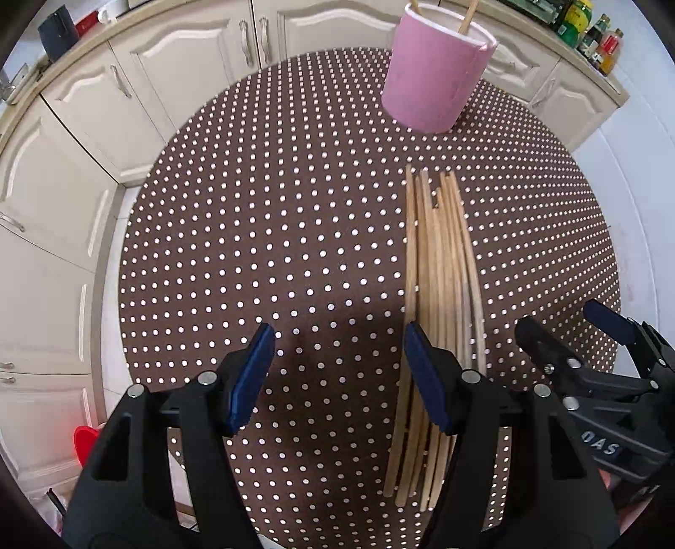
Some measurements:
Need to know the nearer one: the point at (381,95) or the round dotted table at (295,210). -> round dotted table at (295,210)
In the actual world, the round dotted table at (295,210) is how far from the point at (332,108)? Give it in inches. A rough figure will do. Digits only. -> 5
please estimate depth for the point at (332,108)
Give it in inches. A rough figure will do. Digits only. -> 9
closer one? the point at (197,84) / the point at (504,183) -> point at (504,183)
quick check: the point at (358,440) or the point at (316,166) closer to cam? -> point at (358,440)
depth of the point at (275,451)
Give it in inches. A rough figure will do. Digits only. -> 5
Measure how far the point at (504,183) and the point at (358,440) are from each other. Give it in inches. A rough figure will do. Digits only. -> 10
